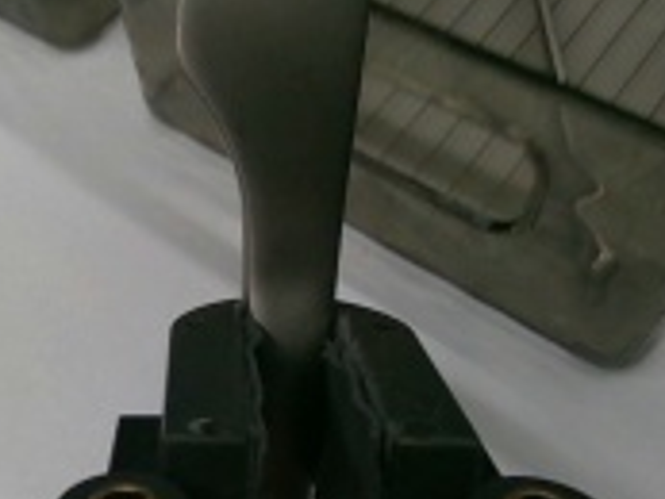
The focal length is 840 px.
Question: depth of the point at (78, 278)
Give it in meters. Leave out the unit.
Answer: 0.213

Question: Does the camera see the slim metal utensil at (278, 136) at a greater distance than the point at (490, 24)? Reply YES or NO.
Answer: NO

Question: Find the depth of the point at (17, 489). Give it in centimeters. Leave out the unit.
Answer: 18.3

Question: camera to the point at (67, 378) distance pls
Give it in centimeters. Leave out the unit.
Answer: 19.8

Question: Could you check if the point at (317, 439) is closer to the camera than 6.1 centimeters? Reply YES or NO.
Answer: NO

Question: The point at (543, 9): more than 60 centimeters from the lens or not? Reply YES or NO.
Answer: NO

